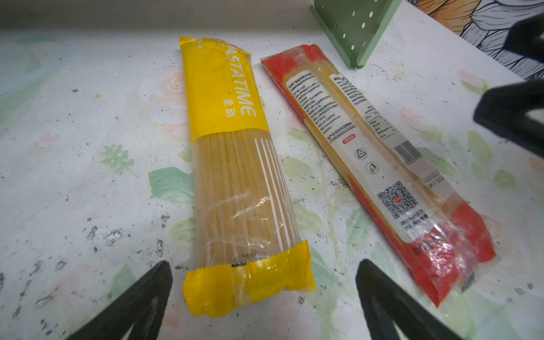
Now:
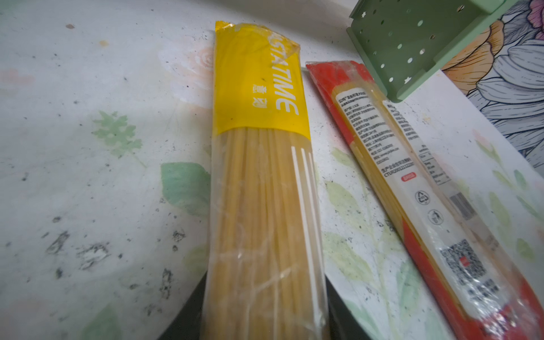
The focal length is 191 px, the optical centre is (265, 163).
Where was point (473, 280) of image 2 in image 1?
[405, 212]
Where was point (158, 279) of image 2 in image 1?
[154, 246]
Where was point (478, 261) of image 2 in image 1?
[411, 196]
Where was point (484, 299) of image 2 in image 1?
[415, 226]
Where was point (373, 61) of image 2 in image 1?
[335, 33]
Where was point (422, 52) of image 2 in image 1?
[371, 14]
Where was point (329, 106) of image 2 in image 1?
[284, 93]
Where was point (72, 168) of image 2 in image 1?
[93, 187]
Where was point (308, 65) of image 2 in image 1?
[262, 61]
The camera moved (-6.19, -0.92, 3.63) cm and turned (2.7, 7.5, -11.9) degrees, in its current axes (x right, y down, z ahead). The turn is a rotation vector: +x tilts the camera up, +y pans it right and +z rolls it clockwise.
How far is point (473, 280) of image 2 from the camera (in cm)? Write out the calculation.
In image 1: (405, 212)
Lens distortion: small, but non-square pixels can throw off triangulation
Depth by eye ≈ 13.4 cm
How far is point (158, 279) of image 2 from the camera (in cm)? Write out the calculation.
In image 1: (154, 246)
Lens distortion: small, but non-square pixels can throw off triangulation
Depth by eye ≈ 9.7 cm
